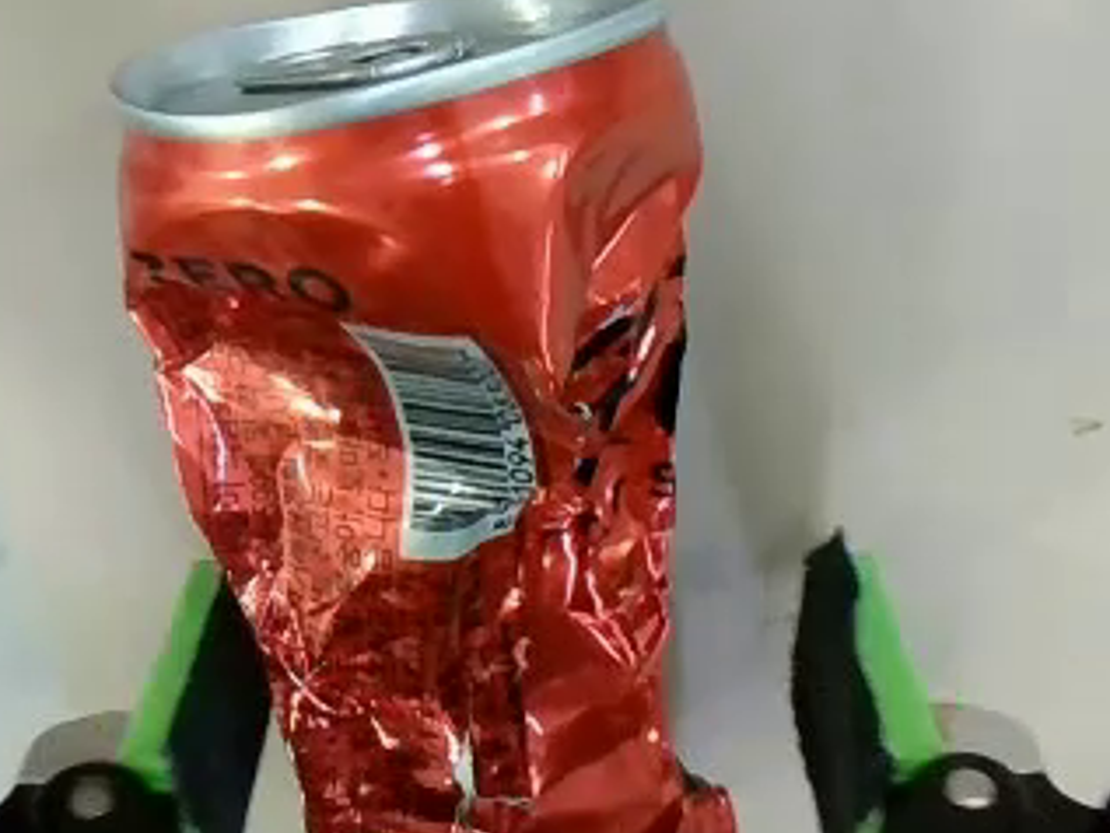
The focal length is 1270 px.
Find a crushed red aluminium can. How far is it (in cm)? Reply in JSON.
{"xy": [421, 544], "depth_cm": 11.4}
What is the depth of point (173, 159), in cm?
10.4
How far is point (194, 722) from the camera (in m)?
0.120
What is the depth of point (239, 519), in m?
0.119
